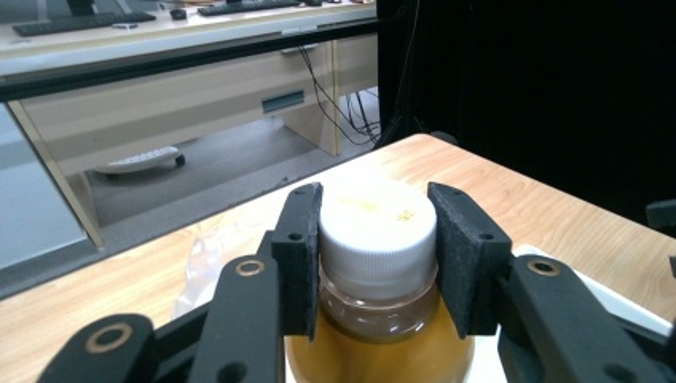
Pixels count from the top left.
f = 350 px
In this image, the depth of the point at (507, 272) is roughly 7.2 cm.
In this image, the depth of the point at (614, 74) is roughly 106.7 cm.
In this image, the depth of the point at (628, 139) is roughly 110.1 cm.
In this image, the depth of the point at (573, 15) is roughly 109.5 cm.
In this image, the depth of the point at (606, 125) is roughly 113.2 cm.
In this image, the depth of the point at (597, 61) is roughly 108.8 cm.
